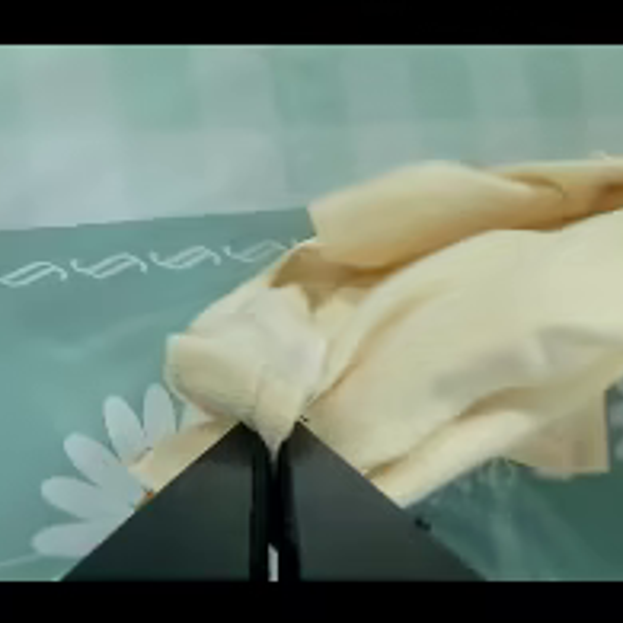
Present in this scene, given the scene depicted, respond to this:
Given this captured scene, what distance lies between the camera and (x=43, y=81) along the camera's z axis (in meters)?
0.325

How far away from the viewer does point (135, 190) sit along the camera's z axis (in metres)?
0.338

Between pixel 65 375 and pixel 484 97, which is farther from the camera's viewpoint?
pixel 484 97

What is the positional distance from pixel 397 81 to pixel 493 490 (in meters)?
0.218

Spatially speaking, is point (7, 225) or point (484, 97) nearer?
point (7, 225)

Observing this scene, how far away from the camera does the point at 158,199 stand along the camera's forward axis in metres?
0.341

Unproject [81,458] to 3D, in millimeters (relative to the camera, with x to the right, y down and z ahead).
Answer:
(-95, 61, 314)

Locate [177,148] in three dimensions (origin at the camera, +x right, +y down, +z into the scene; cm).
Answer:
(-6.1, -7.4, 34.8)

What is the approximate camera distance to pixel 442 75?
0.412m

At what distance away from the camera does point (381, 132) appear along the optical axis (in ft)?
1.292

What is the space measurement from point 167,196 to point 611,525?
0.303 meters

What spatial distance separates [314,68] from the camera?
0.381 m

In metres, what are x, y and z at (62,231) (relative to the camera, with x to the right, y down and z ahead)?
(-0.106, -0.034, 0.322)

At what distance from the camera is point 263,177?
364mm

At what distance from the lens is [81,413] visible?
316mm

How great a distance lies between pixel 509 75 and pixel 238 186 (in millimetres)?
177

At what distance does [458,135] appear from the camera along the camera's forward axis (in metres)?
0.413

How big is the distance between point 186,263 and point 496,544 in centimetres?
21.6

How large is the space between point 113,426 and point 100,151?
119 mm

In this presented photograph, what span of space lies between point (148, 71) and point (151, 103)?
1.5 cm
